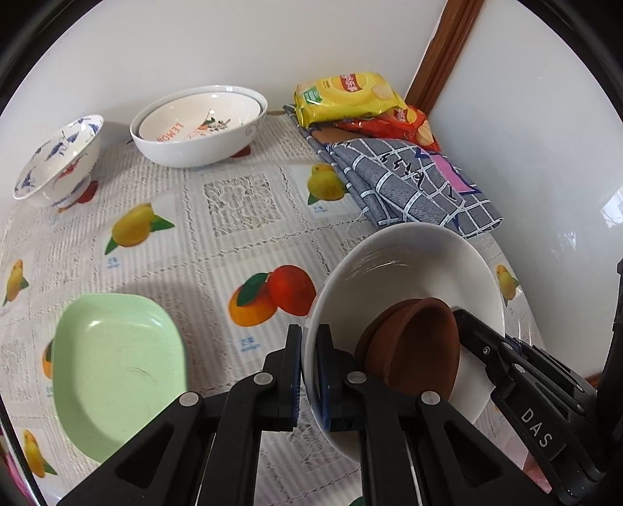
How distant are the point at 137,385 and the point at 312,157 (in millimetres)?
360

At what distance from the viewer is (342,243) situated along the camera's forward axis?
26.7cm

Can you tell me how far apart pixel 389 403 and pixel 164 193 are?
1.002 ft

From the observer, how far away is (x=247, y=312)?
0.21 m

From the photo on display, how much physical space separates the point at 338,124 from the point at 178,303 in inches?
14.98

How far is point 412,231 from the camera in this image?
4.45 inches

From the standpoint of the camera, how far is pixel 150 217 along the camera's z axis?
8.80 inches

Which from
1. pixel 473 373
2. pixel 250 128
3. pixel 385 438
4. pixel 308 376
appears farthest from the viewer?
pixel 250 128

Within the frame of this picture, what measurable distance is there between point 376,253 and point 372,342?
0.144ft

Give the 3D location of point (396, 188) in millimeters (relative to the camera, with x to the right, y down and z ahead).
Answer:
(101, -93, 248)

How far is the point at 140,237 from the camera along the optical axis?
0.704ft

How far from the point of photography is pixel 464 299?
12.8 cm

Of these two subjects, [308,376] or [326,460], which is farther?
[326,460]

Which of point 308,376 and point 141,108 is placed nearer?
point 308,376

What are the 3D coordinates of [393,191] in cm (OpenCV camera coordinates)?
(9.7, -9.0, 25.0)

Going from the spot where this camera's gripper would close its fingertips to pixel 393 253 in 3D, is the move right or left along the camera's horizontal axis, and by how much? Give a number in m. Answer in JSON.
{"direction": "right", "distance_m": 0.046}

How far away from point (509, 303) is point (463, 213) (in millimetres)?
170

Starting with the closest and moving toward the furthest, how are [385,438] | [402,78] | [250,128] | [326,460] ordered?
[385,438], [326,460], [250,128], [402,78]

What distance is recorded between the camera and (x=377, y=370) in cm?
9.2

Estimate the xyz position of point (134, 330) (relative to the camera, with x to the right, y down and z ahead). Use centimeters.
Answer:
(-14.8, 5.0, 16.2)

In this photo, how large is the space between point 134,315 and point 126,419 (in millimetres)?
94

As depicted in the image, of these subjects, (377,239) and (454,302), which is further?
(454,302)

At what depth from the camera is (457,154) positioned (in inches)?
18.45

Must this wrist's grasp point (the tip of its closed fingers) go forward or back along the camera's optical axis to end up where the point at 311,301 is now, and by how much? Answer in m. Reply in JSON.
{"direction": "forward", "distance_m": 0.097}

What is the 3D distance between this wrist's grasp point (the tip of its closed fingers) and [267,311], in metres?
0.09

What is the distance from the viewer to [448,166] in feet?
1.14

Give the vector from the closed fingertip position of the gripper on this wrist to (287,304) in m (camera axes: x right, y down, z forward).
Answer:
(-0.019, -0.004, 0.091)
